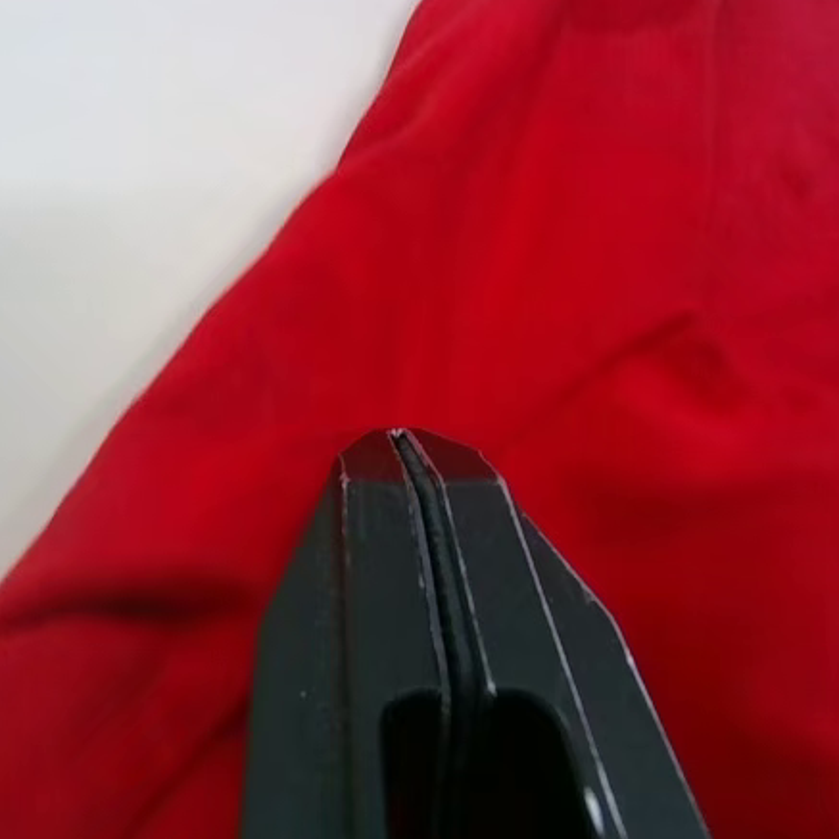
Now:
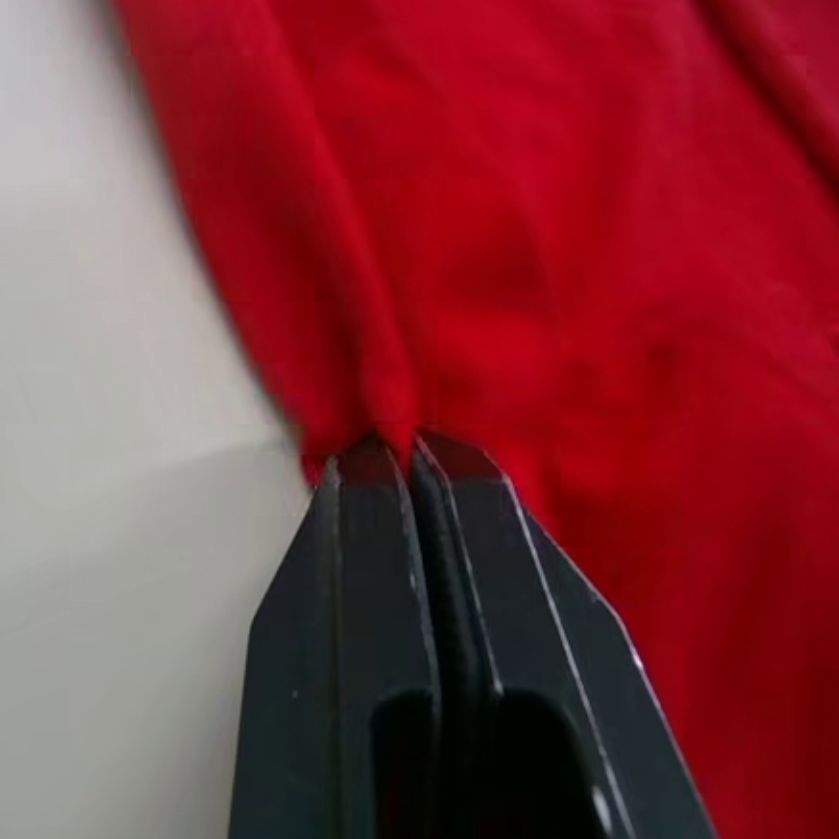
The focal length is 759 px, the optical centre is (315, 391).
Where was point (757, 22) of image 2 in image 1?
out of view
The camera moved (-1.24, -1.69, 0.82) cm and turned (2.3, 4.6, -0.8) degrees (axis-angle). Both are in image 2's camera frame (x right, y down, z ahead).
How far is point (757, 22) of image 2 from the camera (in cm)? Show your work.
Same point in image 1: out of view, so can't triangulate
Estimated depth ≈ 17.8 cm
